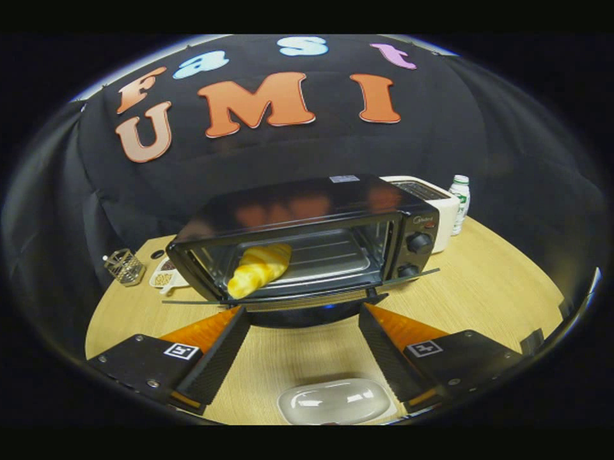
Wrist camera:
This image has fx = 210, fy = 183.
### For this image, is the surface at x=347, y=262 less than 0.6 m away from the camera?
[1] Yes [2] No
[1] Yes

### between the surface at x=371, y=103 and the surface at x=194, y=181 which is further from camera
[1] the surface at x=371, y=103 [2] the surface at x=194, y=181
[2] the surface at x=194, y=181

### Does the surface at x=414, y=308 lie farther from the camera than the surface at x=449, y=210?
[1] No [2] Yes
[1] No

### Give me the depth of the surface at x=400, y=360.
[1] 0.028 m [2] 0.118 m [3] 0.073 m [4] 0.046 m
[3] 0.073 m

